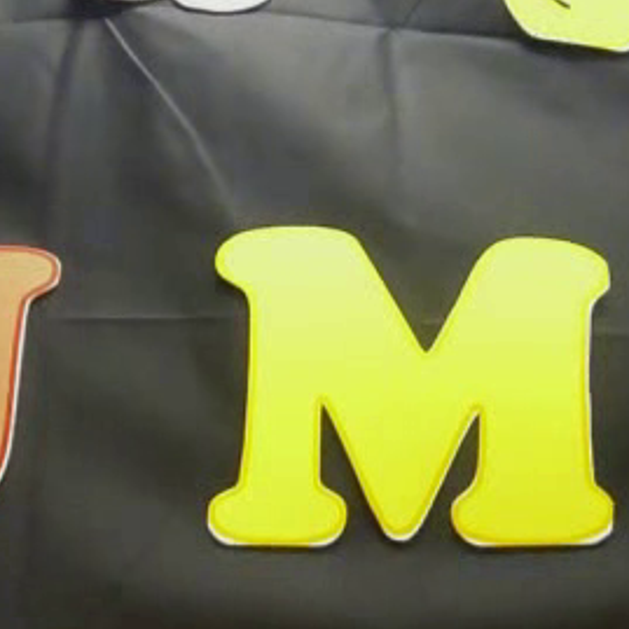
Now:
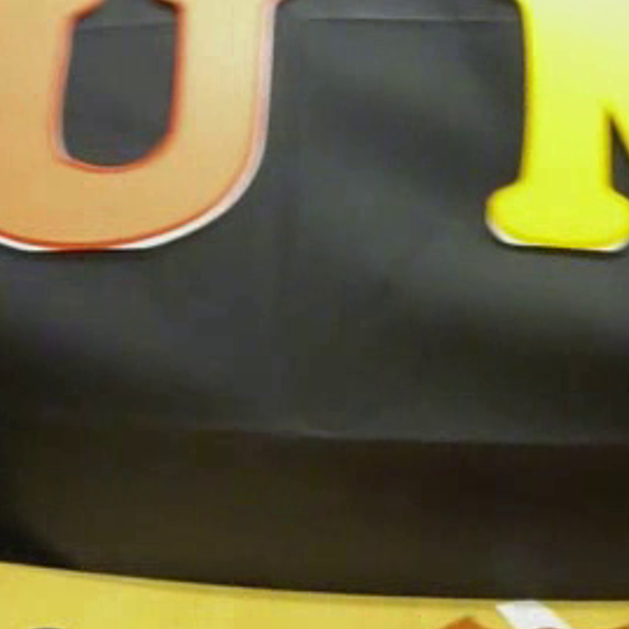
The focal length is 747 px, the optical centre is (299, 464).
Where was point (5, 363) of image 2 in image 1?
out of view
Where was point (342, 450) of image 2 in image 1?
out of view
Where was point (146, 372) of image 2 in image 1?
out of view
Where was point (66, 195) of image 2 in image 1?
out of view
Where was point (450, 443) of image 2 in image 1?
out of view
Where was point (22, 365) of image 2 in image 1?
out of view
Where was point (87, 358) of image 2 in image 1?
out of view
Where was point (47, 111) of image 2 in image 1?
out of view
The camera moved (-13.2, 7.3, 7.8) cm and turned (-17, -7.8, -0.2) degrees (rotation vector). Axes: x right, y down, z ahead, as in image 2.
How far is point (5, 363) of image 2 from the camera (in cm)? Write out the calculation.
In image 1: out of view, so can't triangulate
Depth: about 57.6 cm
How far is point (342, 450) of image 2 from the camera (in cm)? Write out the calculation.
In image 1: out of view, so can't triangulate
Depth: about 57.6 cm
